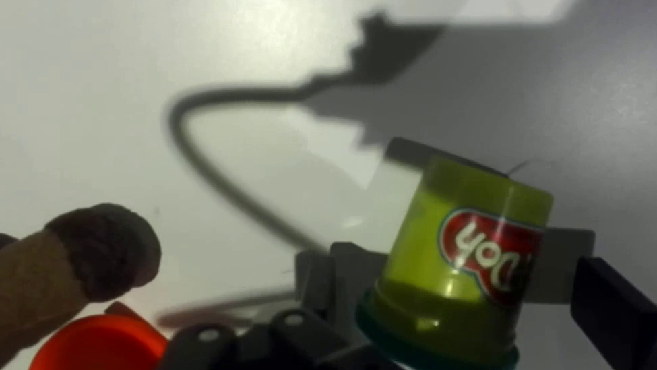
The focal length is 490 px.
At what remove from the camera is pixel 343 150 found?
171mm

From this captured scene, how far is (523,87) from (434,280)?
7.2 cm

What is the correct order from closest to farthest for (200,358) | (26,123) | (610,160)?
(200,358) → (610,160) → (26,123)

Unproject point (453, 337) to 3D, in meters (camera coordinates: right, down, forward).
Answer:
(0.034, 0.042, 0.131)

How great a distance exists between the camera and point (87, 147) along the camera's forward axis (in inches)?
7.20

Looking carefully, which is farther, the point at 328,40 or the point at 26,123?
the point at 26,123

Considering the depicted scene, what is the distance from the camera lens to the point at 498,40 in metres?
0.155

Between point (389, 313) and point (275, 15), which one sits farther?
point (275, 15)

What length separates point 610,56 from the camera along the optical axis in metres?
0.152

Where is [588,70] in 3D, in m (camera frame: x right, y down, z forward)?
(0.083, -0.036, 0.154)

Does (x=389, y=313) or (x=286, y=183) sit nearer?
(x=389, y=313)

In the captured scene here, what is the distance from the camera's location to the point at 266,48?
16.5 centimetres

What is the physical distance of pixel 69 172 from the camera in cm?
18.6

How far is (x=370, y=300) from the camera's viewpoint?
14.4cm

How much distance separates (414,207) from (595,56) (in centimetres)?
7.6

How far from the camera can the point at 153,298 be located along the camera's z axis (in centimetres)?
19.6

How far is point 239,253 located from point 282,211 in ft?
0.079

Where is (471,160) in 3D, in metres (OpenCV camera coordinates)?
(0.049, -0.009, 0.166)

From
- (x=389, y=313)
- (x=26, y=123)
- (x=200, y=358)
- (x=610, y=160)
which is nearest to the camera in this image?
(x=200, y=358)

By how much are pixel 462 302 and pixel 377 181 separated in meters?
0.057

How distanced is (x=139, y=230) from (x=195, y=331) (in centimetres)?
8.5

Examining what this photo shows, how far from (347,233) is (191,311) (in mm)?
70

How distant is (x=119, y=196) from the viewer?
7.33 inches
